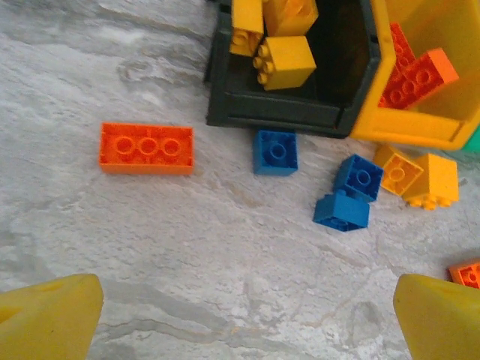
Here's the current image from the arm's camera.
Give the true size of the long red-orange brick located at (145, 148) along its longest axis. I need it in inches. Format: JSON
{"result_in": 2.5}
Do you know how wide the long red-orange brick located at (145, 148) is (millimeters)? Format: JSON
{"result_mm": 35}
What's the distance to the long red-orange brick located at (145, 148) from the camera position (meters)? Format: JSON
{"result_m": 0.212}
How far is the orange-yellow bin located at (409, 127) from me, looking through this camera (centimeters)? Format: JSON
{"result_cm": 25.2}
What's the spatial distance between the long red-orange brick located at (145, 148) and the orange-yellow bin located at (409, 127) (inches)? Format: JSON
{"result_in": 8.6}
